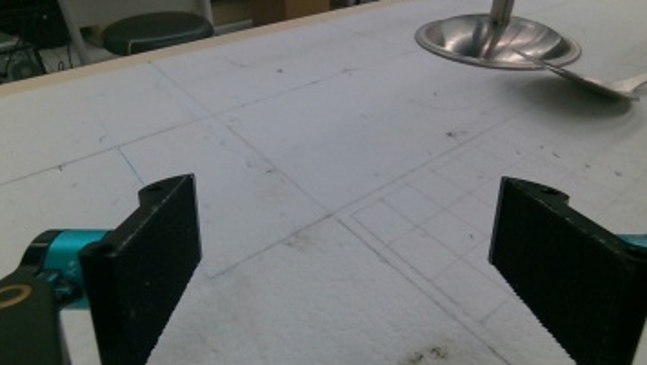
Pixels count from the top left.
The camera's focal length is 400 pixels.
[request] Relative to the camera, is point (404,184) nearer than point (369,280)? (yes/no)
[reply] no
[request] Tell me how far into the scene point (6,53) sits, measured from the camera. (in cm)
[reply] 122.7 centimetres
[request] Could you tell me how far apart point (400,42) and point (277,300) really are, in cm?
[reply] 31.1 centimetres
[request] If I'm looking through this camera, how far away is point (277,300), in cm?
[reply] 15.1 centimetres
